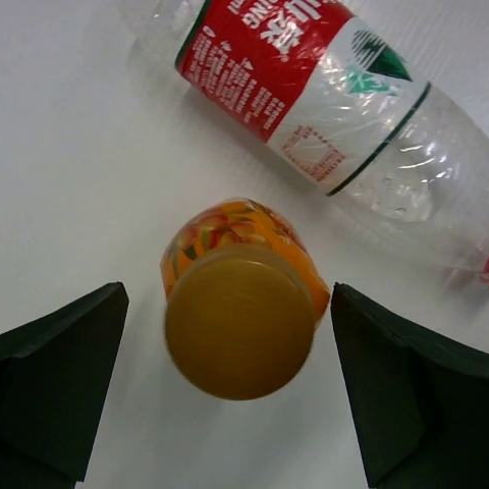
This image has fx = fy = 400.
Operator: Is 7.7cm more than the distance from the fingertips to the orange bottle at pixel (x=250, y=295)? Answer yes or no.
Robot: yes
